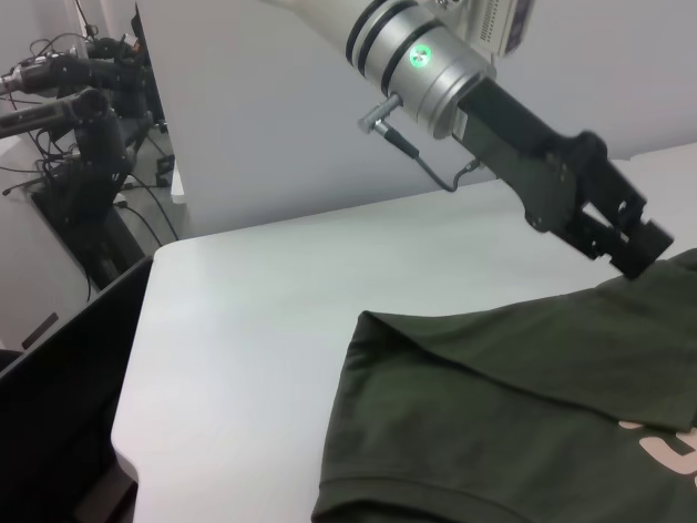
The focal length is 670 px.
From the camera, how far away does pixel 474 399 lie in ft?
1.410

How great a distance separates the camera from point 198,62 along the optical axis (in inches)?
30.11

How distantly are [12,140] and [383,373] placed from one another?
4.952ft

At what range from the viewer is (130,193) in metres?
1.871

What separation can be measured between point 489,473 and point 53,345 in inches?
16.39

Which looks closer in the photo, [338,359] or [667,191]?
[338,359]

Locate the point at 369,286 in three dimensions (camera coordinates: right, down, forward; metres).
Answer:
(0.019, 0.023, 0.616)

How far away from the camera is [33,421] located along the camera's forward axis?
586 mm

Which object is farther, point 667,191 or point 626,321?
point 667,191

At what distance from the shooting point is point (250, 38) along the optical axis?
2.493 ft

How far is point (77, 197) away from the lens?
1.578 metres

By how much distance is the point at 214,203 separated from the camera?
2.742ft

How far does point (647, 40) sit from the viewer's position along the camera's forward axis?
2.764 feet

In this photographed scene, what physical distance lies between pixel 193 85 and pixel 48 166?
0.942 metres

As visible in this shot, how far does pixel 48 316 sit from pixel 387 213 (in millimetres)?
1204

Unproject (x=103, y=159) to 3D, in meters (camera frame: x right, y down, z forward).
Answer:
(-0.530, -0.222, 1.469)

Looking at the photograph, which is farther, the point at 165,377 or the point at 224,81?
the point at 224,81
